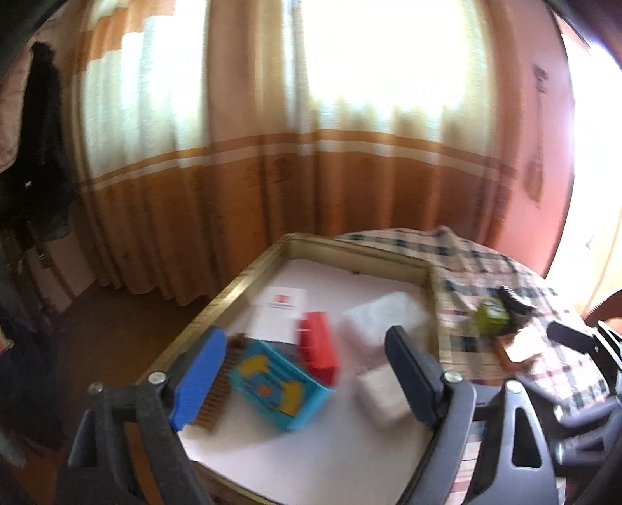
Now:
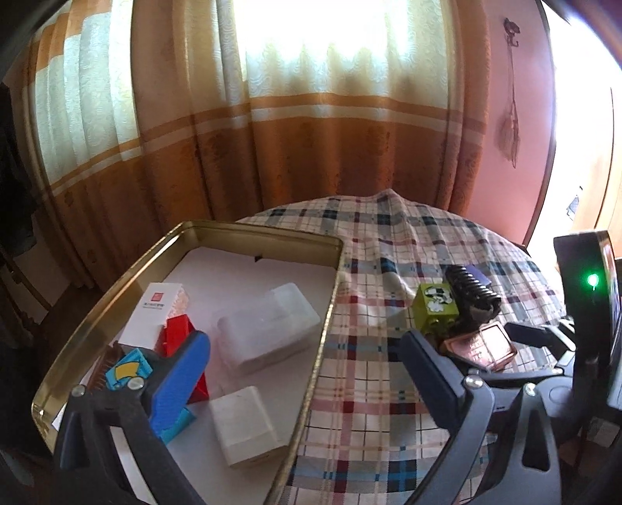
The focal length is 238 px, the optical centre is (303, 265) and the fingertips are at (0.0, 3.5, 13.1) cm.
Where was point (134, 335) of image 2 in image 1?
[265, 330]
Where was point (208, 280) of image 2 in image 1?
[316, 288]
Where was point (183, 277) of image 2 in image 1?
[292, 283]
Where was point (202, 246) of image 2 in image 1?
[301, 258]
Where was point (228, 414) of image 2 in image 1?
[380, 383]
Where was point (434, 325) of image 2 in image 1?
[491, 327]
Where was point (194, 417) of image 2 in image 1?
[333, 396]
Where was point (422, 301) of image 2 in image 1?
[483, 310]
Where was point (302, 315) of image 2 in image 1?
[413, 315]
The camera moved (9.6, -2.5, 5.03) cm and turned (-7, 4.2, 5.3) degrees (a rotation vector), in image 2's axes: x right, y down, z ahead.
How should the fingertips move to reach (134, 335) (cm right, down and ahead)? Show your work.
In image 1: (265, 330)
Lens distortion: too large to triangulate
Depth ≈ 15.1 cm
Right of the camera ≈ -13.8 cm
Down from the camera ≈ 5.7 cm
From the fingertips = (right, down, depth) − fingertips = (-13.8, 5.7, 15.1) − (0.0, 3.5, 13.1) = (-13.8, 2.2, 2.0) cm
Between the fingers? no
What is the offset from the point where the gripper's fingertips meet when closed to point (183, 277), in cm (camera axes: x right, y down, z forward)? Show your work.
In image 1: (292, 283)
Lens distortion: too large to triangulate
Depth ≈ 24.2 cm
Right of the camera ≈ -13.5 cm
Down from the camera ≈ 1.3 cm
From the fingertips = (right, down, depth) − fingertips = (-13.5, 1.3, 24.2) − (0.0, 3.5, 13.1) = (-13.5, -2.2, 11.1) cm
Between the fingers? no
